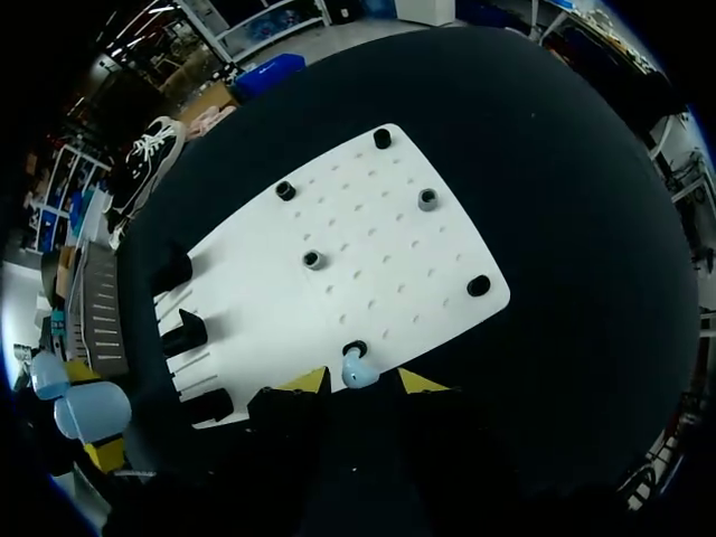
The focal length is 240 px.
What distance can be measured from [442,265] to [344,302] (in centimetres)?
6.4

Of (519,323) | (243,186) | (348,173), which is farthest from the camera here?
(243,186)

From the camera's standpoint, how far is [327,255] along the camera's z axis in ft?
0.493

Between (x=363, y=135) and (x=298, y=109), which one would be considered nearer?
(x=363, y=135)

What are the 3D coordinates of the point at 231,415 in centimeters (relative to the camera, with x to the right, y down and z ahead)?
(-11.0, 11.3, 15.1)

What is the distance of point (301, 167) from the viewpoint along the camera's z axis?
0.166m

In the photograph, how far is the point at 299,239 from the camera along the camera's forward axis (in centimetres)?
15.6

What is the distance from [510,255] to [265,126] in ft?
0.841

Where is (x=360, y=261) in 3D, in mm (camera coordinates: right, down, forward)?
(-1, -12, 145)

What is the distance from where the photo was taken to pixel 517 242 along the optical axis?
133 millimetres

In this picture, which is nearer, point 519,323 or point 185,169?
point 519,323

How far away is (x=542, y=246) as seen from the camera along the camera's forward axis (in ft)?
0.422

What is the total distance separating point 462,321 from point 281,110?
0.266 meters

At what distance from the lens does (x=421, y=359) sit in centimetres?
13.6

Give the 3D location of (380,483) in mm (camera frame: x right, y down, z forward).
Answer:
(14, 154, 130)

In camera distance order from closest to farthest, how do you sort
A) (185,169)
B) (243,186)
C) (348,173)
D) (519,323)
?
(519,323) < (348,173) < (243,186) < (185,169)

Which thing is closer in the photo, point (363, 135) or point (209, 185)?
point (363, 135)

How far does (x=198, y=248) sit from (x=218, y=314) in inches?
2.71

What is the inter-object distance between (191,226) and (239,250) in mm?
95

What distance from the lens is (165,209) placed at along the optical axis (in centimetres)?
21.9

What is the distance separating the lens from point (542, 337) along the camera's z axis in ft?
0.397

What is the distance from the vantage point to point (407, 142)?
15.2cm

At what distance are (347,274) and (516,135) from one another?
0.186 m
